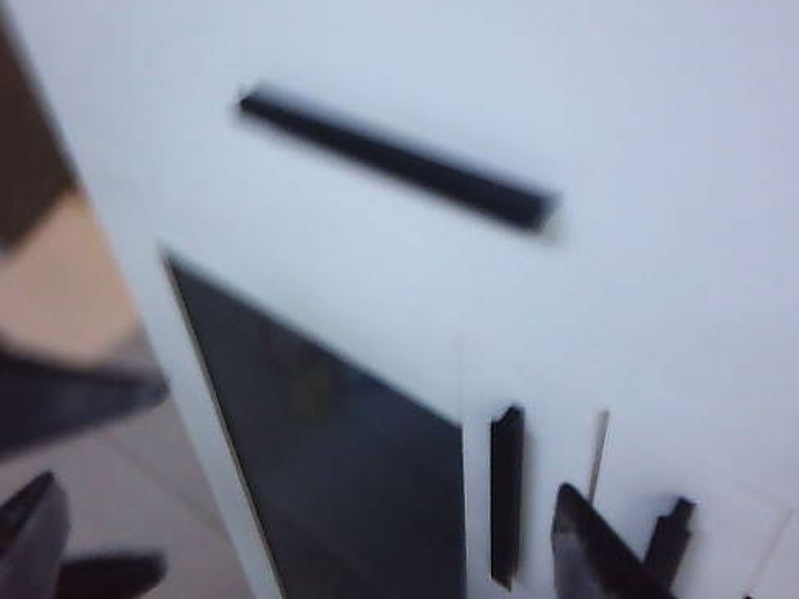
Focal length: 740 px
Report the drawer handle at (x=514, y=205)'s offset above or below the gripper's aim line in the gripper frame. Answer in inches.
down: 1.9 inches
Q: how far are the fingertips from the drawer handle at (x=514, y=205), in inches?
6.6 inches
